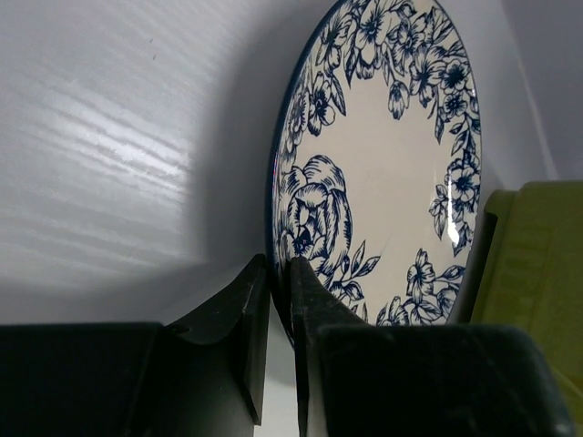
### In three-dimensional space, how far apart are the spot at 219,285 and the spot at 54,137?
Approximately 72 mm.

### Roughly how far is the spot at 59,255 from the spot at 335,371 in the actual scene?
It comes to 95 mm.

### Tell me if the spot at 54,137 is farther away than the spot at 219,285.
no

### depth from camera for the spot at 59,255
Depth: 97 mm.

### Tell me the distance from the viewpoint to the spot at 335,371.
32 mm or so.

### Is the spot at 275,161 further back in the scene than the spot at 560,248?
no

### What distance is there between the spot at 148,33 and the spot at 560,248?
Just about 335 mm.

